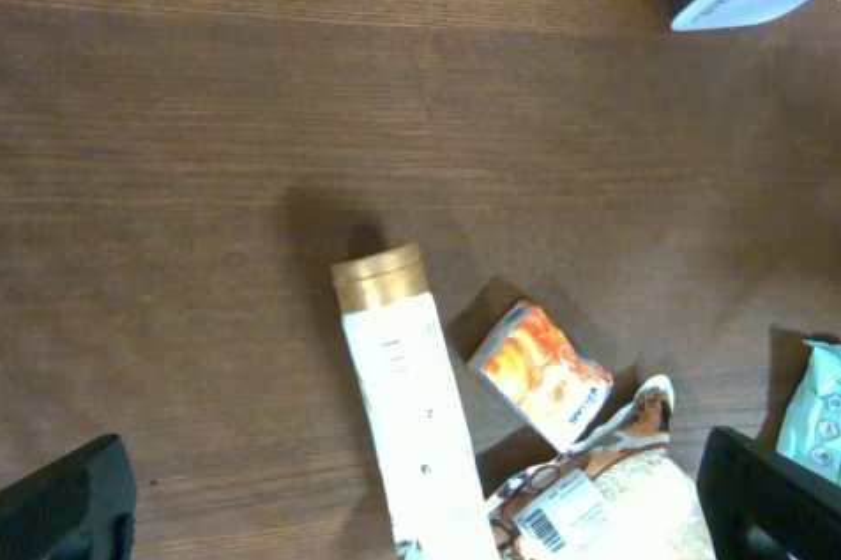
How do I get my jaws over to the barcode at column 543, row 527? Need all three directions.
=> 69 mm to the right, 202 mm down, 151 mm forward
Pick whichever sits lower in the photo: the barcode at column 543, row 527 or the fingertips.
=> the barcode at column 543, row 527
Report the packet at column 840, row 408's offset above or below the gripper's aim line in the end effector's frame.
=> 181 mm down
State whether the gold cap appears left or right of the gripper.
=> left
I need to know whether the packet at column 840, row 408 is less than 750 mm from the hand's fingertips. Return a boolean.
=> true
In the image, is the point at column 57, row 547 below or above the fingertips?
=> below
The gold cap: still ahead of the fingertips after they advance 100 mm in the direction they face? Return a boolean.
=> true
